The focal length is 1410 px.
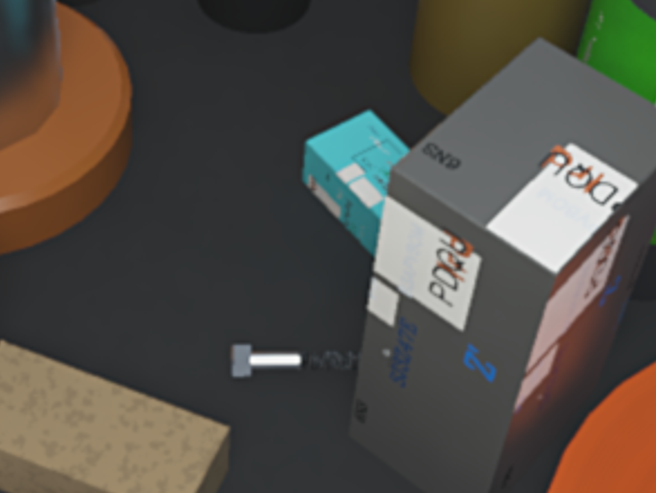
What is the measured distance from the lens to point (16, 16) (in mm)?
562

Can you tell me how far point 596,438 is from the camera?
55.9 cm

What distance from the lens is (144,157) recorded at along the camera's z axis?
659 mm

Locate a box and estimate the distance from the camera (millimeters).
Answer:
[507,274], 440 millimeters

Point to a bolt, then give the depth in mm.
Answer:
(289,361), 583 mm

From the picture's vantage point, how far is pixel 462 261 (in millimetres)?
451

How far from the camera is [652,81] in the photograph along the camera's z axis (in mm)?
531

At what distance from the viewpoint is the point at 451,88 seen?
26.65 inches

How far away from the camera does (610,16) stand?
0.534m

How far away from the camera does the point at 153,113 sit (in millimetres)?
678
